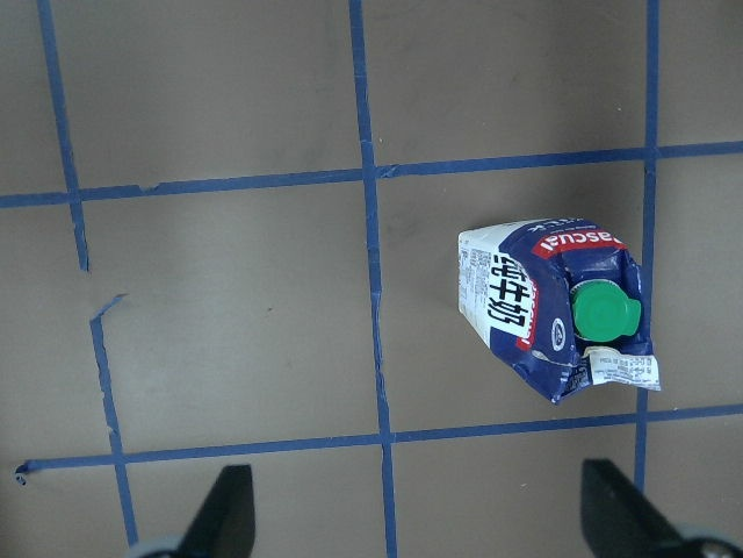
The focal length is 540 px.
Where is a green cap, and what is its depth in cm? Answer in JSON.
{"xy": [605, 314], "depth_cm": 27.9}
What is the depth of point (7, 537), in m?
0.505
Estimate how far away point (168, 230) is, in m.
0.453
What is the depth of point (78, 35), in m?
0.422
